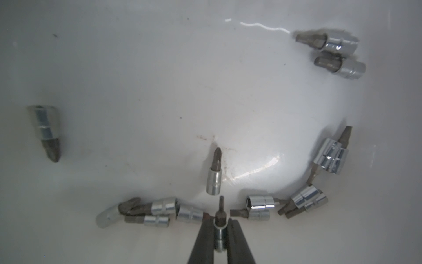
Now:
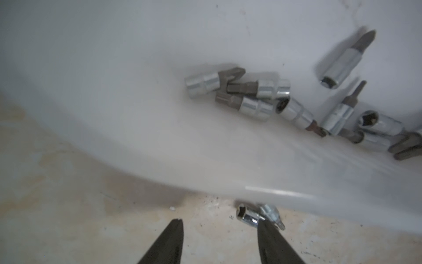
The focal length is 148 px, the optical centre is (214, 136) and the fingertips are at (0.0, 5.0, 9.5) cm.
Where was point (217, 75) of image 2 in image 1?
[117, 209]
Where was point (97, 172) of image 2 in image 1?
out of view
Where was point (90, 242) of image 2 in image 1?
out of view
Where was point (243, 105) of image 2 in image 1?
[145, 222]
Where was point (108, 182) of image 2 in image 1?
out of view
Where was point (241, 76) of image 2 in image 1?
[139, 202]
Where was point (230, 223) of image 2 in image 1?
out of view
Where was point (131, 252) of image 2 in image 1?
out of view
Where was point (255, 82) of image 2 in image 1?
[150, 204]
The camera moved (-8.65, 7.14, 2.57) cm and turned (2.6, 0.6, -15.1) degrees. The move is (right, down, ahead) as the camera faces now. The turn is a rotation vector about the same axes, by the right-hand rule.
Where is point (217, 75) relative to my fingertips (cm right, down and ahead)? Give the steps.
Match in image 1: (117, 209)
Lens distortion: small, but non-square pixels can throw off triangulation
Depth: about 8.1 cm
Right of the camera: about 0.2 cm
Down from the camera: about -3.2 cm
Offset = (right, down, depth) - fingertips = (0.2, -3.2, 8.1) - (0.0, 5.0, 9.5) = (0.2, -8.2, -1.4) cm
Between the fingers? no
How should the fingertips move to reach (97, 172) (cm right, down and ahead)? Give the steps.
Match in image 1: out of view, so can't triangulate
Depth: about 9.5 cm
Right of the camera: about -7.5 cm
Down from the camera: about 2.1 cm
Offset = (right, down, depth) - fingertips = (-7.5, 2.1, 9.5) - (0.0, 5.0, 9.5) = (-7.5, -2.9, 0.0) cm
Between the fingers? no
